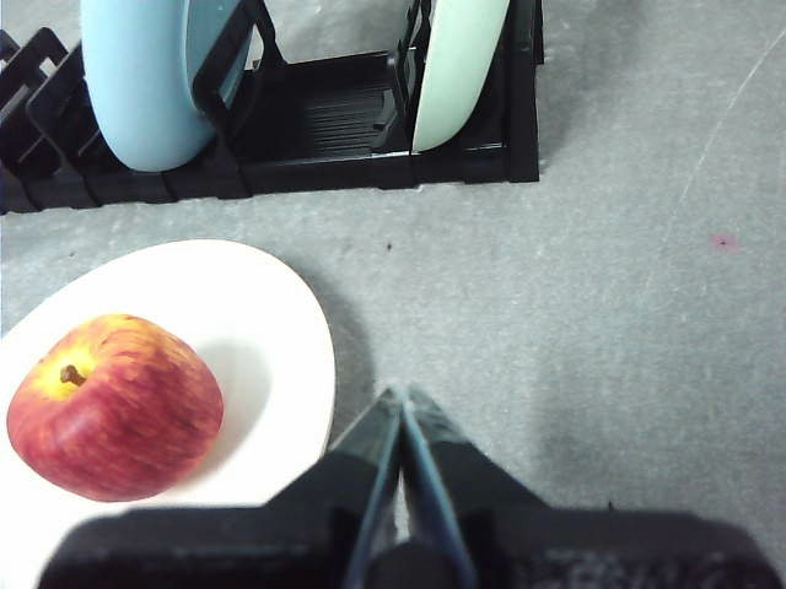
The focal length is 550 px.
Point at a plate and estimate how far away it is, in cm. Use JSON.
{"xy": [276, 333], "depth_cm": 27.3}
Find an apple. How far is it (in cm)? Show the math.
Pixel: (114, 409)
Opposite edges: (55, 344), (176, 483)
Size in pixels = √((176 - 55)² + (483 - 344)²) = 184 px
Actual size ≈ 7.3 cm
Distance = focal length × actual size / size in pixels = 550 × 7.3 / 184 = 21.8 cm
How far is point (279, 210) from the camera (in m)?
0.34
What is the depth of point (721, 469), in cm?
19.9
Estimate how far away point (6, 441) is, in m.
0.28
